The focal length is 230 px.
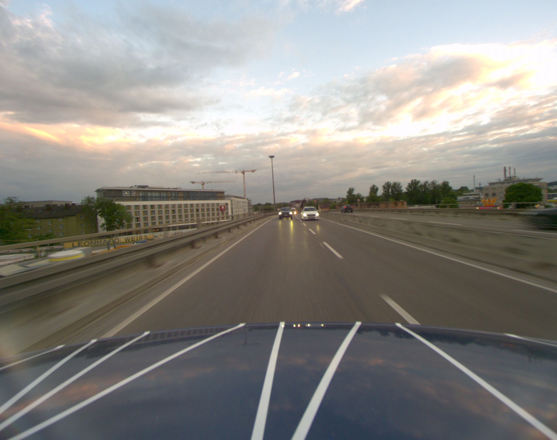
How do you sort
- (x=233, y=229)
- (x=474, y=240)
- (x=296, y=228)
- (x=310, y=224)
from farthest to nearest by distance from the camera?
(x=310, y=224), (x=296, y=228), (x=233, y=229), (x=474, y=240)

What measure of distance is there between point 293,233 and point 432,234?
23.6 ft

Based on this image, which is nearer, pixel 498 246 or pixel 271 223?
pixel 498 246

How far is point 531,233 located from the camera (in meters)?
9.44

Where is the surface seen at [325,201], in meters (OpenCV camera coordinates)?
(10.13, -3.96, 47.68)

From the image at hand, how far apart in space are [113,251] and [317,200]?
171 feet

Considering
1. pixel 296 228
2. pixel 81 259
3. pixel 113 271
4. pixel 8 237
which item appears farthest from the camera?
pixel 8 237

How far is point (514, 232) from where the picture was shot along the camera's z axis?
9.82 meters

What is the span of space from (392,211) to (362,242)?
85.6 feet

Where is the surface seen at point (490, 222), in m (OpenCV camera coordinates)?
(13.84, 0.16, 14.47)

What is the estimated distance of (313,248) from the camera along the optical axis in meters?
8.80

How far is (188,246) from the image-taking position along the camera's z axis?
7.77 m

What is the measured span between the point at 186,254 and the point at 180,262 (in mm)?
1056

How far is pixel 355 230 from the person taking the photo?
557 inches

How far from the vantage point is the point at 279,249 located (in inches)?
351

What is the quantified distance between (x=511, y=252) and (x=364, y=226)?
397 inches

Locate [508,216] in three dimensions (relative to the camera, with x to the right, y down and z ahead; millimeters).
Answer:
(15619, -241, 14980)

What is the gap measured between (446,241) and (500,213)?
12.2 metres

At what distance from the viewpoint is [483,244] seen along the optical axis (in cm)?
631

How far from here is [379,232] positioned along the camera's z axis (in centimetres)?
1229

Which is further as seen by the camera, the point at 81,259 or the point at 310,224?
the point at 81,259

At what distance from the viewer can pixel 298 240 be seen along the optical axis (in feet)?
35.2

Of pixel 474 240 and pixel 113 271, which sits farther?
pixel 474 240
